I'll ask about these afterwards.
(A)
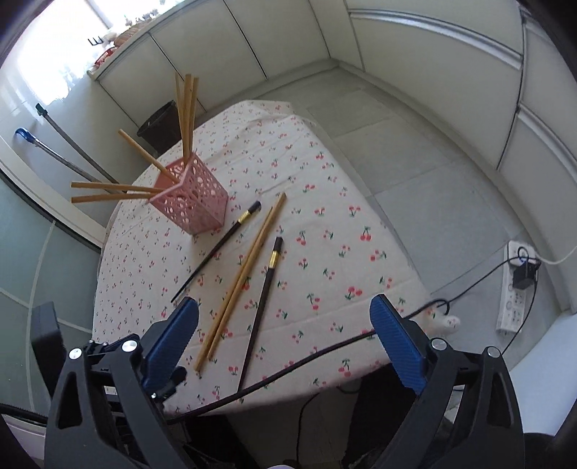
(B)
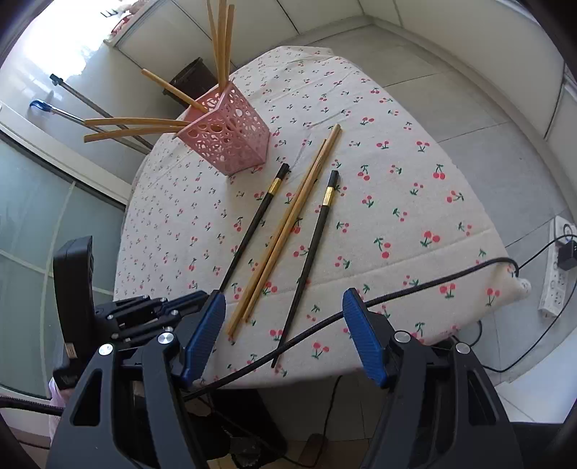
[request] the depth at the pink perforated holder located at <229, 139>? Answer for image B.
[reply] 23.4 centimeters.
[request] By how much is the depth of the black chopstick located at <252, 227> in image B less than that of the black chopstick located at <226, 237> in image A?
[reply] 6.5 centimeters.
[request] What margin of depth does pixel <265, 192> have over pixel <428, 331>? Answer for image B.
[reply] 12.3 centimeters.
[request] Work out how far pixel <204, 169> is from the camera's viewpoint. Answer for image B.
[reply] 34.3 centimeters.
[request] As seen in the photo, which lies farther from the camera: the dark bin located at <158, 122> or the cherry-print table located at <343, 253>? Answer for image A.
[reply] The dark bin.
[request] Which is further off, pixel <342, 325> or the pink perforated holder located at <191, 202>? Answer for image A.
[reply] The pink perforated holder located at <191, 202>.
